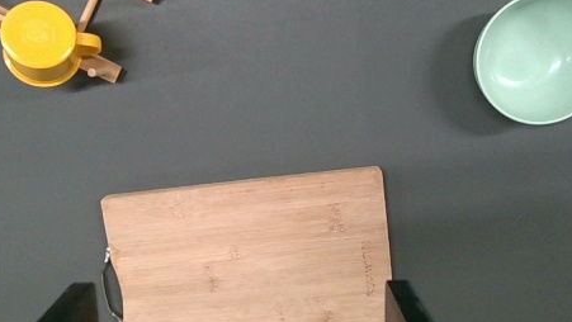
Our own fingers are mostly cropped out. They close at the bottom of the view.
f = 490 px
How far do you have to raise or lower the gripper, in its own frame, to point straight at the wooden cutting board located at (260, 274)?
Down 0.149m.
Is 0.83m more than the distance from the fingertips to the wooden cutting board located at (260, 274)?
Yep.
